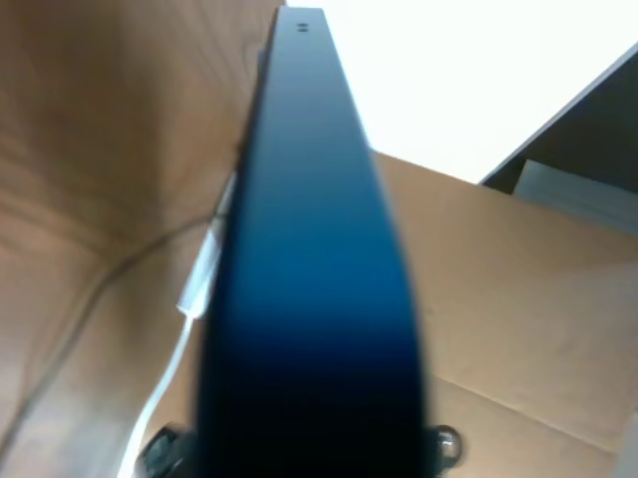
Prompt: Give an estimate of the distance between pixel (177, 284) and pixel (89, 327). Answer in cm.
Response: 16.0

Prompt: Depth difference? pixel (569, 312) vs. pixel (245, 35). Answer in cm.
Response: 41.8

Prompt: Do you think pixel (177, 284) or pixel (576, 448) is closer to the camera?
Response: pixel (177, 284)

